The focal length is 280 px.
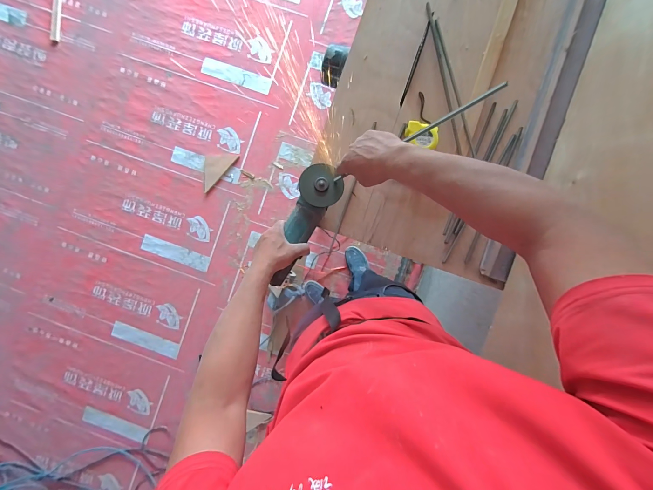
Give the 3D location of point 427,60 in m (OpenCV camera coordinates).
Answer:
(0.231, -0.422, 0.642)

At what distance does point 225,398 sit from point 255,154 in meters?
1.352

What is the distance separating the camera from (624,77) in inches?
20.84

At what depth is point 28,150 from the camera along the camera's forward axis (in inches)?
60.57

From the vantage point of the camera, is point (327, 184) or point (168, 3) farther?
point (168, 3)

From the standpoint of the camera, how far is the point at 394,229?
66.3 centimetres

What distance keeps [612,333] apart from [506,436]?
99 mm

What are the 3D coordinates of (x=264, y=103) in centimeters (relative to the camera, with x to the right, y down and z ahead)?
(-32.6, -74.3, 147.1)

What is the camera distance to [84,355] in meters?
1.611

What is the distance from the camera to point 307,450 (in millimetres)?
262

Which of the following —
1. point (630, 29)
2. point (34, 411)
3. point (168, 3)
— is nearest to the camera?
point (630, 29)

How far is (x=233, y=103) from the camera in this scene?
1.486 metres

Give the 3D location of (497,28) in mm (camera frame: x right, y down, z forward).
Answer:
(379, -479, 621)

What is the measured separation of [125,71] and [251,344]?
1767 mm

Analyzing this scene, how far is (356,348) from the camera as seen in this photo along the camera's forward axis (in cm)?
38.2

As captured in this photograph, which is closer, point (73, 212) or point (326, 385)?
point (326, 385)

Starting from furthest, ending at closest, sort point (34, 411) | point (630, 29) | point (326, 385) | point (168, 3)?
point (34, 411) > point (168, 3) > point (630, 29) > point (326, 385)

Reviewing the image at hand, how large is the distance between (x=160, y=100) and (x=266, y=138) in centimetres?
60.6

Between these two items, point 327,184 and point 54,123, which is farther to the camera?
point 54,123

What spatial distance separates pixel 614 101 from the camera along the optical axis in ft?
1.761

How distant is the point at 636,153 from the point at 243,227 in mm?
1443

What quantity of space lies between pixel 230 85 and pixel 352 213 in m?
1.256

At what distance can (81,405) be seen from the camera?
161.6cm
